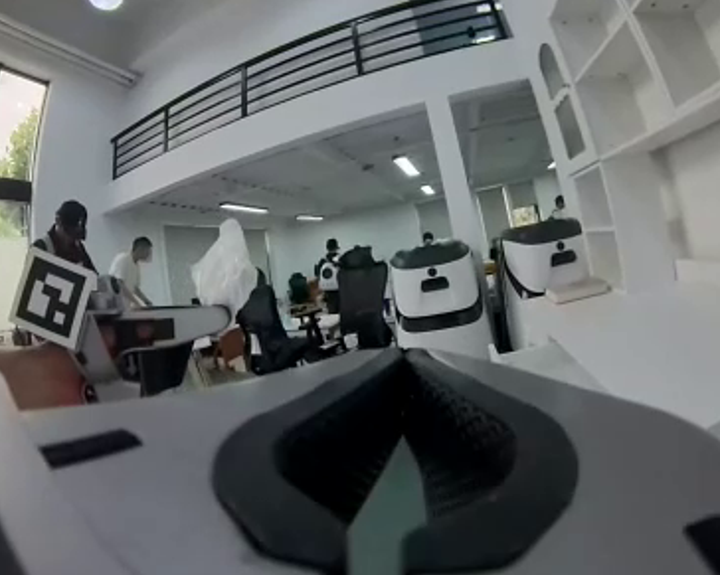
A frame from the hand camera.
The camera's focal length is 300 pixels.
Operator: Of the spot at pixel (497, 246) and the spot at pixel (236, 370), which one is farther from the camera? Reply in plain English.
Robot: The spot at pixel (236, 370) lies farther out.
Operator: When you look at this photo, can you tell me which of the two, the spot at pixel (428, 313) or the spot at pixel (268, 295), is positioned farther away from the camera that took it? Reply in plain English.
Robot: The spot at pixel (268, 295).
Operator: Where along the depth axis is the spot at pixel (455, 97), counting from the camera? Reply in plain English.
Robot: Its depth is about 2.16 m.
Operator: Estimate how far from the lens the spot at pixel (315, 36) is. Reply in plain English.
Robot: Depth: 2.59 m.
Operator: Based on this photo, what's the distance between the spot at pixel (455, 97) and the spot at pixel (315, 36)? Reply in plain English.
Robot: Roughly 1.85 m.
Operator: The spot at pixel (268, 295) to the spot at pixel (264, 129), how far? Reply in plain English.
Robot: My estimate is 1.88 m.
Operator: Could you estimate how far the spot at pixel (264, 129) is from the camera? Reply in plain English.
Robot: It's 2.85 m away.
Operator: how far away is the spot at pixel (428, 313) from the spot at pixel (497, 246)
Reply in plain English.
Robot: roughly 0.68 m
